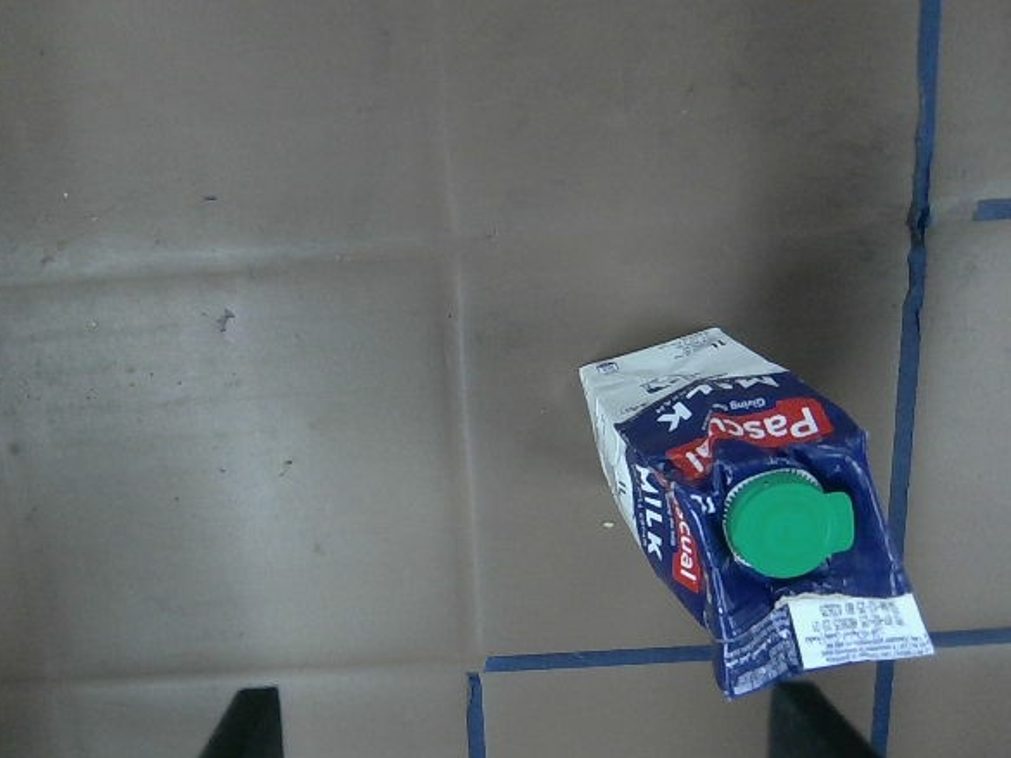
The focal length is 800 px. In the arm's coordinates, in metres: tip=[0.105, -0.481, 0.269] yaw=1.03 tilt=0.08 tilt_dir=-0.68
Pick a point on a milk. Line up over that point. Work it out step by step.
Milk: at (754, 518)
Where the gripper would land: (493, 432)
Offset right in the picture ≈ 0.074 m
Offset up in the picture ≈ 0.011 m, after correcting for the viewing angle (in raw pixels, the point is below the landing spot)
Picture right, in the arm's axes = (cos(yaw), sin(yaw)) = (cos(1.03), sin(1.03)) = (0.515, 0.857)
Picture up, in the arm's axes = (-sin(yaw), cos(yaw)) = (-0.857, 0.515)
Move = offset right × picture right + offset up × picture up = 0.074 × (0.515, 0.857) + 0.011 × (-0.857, 0.515) = (0.029, 0.069) m
New position = tip + move = (0.105, -0.481) + (0.029, 0.069) = (0.134, -0.412) m
Distance to move = √(0.029² + 0.069²) = 0.075 m
Lined up to begin with (within 0.02 m)? 0.075 ≥ 0.02, so no
